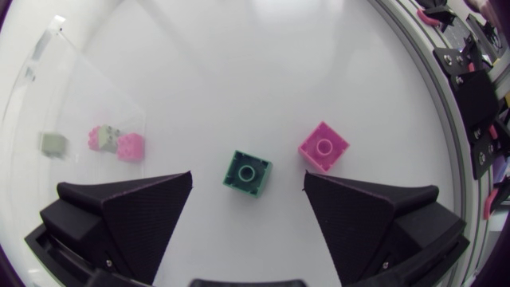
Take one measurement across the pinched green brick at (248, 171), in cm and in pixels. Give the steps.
True size ≈ 3.1 cm
Edges: (241, 190), (254, 157)
Apparent size = √((254 - 241)² + (190 - 157)²) = 35 px
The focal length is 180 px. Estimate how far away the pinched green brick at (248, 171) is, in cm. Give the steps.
Depth = focal length × true size / apparent size = 180 × 3.1 / 35 = 15.9 cm
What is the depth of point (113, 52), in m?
0.319
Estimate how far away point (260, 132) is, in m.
0.172
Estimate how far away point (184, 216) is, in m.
0.164
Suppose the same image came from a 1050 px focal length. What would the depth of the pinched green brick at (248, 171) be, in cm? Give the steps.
Depth = focal length × true size / apparent size = 1050 × 3.1 / 35 = 93.0 cm
